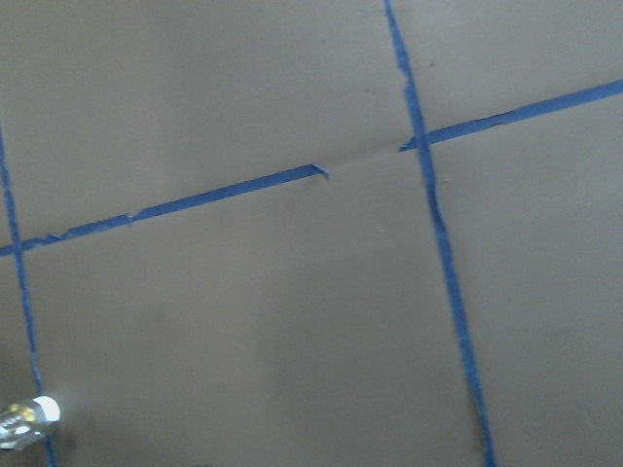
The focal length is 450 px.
**Determine whether the spot at pixel x=543, y=170 or the spot at pixel x=114, y=162 is closer to the camera. Use a full sentence.**
Comparing the spot at pixel x=543, y=170 and the spot at pixel x=114, y=162, the smaller distance from the camera belongs to the spot at pixel x=543, y=170.

**Can you tell how far the spot at pixel x=340, y=220 is from the camera? Use a full sentence.**
Seen from the camera, the spot at pixel x=340, y=220 lies at a depth of 14.9 inches.

**Find the distance between the spot at pixel x=518, y=307 and the camera. Use a full sentence.**
The camera sees the spot at pixel x=518, y=307 at a depth of 13.7 inches.

**How far is the spot at pixel x=487, y=244 from me, looking through this camera? Use a full sentence.**
The depth of the spot at pixel x=487, y=244 is 13.9 inches.

**Need depth of the spot at pixel x=408, y=197 from the camera. Use a full sentence.**
The spot at pixel x=408, y=197 lies at roughly 14.5 inches from the camera.

**Tell me the distance between the camera and the spot at pixel x=250, y=166. Use a full sentence.**
The spot at pixel x=250, y=166 is at a depth of 15.6 inches.

